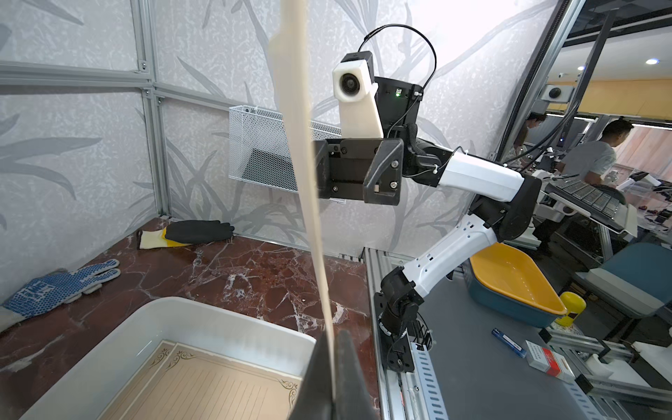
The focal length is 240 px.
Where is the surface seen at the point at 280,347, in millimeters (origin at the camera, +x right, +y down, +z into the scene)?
(-104, 247, 450)

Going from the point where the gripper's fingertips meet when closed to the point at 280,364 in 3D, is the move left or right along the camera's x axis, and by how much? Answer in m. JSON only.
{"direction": "left", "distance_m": 0.104}

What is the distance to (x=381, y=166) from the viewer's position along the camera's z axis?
0.715ft

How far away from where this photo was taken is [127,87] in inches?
24.63

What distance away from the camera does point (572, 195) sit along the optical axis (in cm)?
52.9

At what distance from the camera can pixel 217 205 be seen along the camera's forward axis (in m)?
0.839

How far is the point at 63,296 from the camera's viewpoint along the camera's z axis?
46.8 centimetres

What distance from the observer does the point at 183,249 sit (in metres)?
0.673

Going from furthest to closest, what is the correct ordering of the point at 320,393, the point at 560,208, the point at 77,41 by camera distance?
the point at 560,208, the point at 77,41, the point at 320,393

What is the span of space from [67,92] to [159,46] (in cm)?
25.9

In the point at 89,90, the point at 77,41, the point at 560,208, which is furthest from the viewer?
the point at 560,208

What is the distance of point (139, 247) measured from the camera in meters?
0.639

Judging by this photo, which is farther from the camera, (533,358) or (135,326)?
(533,358)

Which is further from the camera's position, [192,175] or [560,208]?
[192,175]

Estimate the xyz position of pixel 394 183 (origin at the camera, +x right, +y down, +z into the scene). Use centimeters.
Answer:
(6.4, -2.5, 25.0)

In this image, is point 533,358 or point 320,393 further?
point 533,358

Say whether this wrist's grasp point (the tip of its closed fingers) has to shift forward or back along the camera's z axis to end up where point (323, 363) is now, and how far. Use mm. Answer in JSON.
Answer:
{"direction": "back", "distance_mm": 20}

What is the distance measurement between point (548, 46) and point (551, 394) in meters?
0.768

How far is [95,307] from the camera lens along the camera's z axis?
47.8cm

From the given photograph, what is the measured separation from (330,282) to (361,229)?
236mm

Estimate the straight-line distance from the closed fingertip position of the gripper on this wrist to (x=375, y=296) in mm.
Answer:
598

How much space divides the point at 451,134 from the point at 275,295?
659 mm

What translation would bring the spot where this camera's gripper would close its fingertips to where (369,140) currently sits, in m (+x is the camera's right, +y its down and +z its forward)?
(0.039, -0.122, 0.167)

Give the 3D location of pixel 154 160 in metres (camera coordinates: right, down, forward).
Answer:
(-0.580, -0.147, 0.755)

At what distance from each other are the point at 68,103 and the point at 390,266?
91.6 centimetres

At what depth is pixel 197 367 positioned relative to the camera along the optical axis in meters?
0.422

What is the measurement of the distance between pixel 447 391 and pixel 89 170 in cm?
94.8
